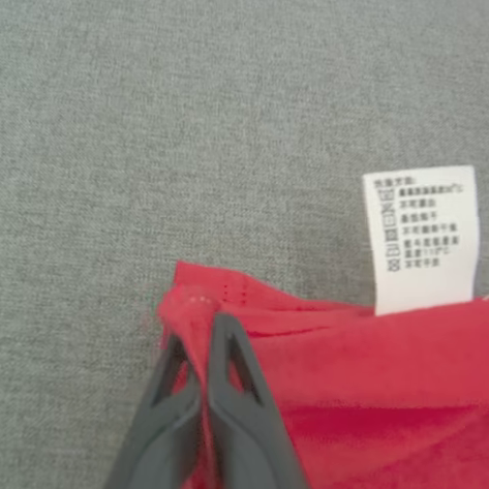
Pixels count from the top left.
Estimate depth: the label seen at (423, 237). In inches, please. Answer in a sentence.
Measured from the camera, the label seen at (423, 237) is 4.4 in away.

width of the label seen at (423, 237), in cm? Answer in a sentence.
The label seen at (423, 237) measures 2.4 cm across.

